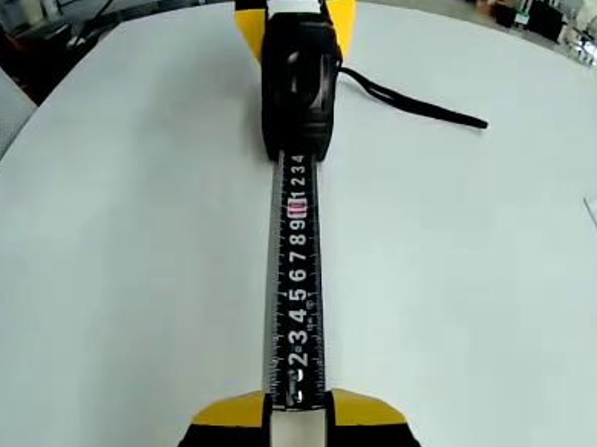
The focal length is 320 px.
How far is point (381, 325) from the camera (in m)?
0.153
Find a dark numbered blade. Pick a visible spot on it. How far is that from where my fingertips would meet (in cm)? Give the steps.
Where the fingertips would meet: pixel (312, 388), depth ≈ 12.5 cm
Dark numbered blade: pixel (299, 314), depth ≈ 14.2 cm
Ahead = object depth - fingertip depth = 14.2 - 12.5 = 1.7 cm
Right of the fingertips ≈ -0.6 cm
Down from the fingertips ≈ -2.9 cm
Straight-line distance = √(ahead² + right² + down²) = √(1.7² + (-0.6)² + (-2.9)²) = 3.4 cm
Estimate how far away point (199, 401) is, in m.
0.129
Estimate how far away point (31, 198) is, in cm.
19.2
